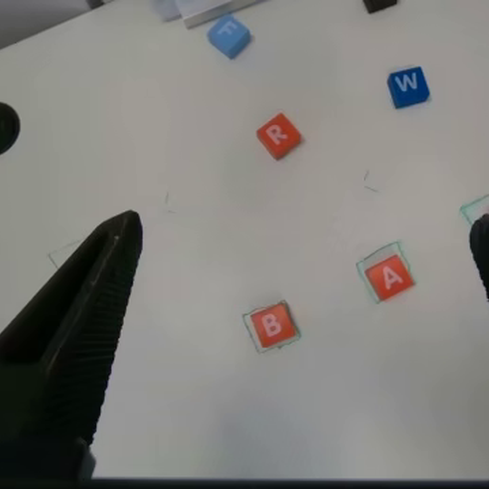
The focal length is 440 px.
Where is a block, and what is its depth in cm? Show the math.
Location: (227, 34)
Endpoints: (215, 24), (244, 47)
Span in pixels = √((244 - 215)² + (47 - 24)²) = 37 px
Real span ≈ 3.5 cm
Distance from the camera = focal length · real span / span in pixels = 440 · 3.5 / 37 = 41.6 cm
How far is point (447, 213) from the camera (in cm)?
39.3
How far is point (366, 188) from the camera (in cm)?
40.1
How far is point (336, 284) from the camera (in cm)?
38.7
